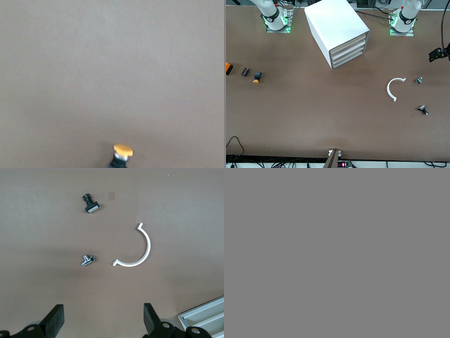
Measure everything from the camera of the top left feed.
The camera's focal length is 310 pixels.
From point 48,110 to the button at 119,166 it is 18 cm.
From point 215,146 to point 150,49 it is 24 cm.
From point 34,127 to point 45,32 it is 19 cm.
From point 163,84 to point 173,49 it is 7 cm.
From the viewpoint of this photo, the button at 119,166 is 59 cm away.
